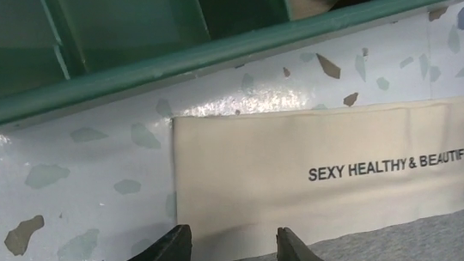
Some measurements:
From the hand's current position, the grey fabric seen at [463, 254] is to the right.
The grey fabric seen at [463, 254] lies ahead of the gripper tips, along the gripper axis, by 3.3 cm.
